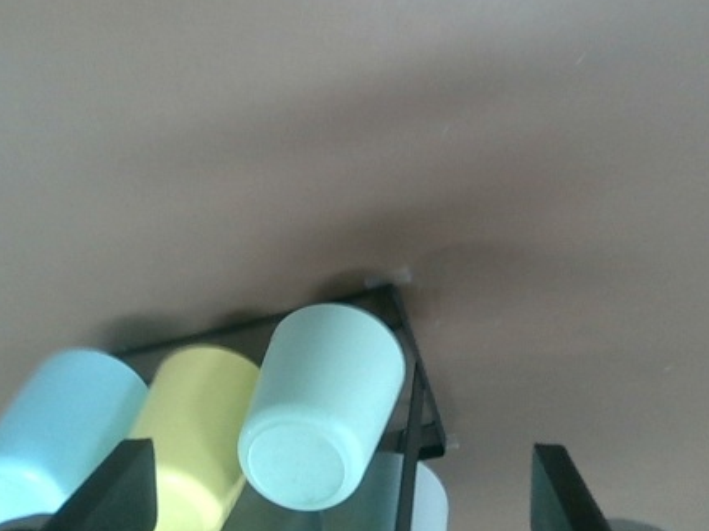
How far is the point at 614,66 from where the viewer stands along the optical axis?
356 millimetres

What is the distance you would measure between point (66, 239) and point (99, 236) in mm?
25

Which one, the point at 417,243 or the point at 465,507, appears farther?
the point at 465,507

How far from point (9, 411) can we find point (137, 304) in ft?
0.398

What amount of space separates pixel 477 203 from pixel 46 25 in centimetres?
29.0

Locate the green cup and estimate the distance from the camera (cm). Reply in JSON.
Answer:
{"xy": [322, 406], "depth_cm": 28.5}

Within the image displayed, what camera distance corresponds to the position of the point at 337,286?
43.3cm

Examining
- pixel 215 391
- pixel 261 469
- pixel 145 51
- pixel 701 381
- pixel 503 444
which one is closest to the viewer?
pixel 261 469

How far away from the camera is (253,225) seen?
16.73 inches

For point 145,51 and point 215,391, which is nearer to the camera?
point 215,391

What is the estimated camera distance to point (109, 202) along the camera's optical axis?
43.4 cm

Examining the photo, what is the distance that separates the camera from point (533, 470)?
0.470ft

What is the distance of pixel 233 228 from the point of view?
0.428 m

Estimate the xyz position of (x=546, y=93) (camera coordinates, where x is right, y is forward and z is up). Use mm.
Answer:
(114, 367, 102)

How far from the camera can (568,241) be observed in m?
0.398

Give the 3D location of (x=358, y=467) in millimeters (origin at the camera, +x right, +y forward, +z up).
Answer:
(2, 287, -88)

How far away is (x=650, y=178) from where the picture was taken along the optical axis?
0.376 meters

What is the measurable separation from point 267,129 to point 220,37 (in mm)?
62
